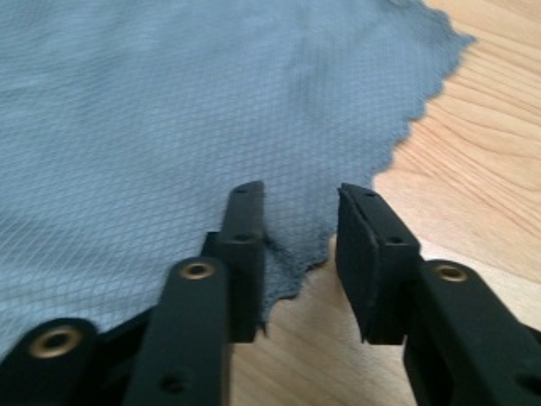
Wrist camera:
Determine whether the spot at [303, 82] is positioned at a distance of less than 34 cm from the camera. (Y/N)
Y.
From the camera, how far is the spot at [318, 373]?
9.8 cm.
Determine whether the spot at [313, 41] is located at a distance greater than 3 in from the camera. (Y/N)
Y.
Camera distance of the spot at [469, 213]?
11.9 cm.
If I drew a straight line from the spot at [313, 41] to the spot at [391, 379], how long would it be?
12.5 cm.
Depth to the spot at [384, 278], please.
7.2 cm.
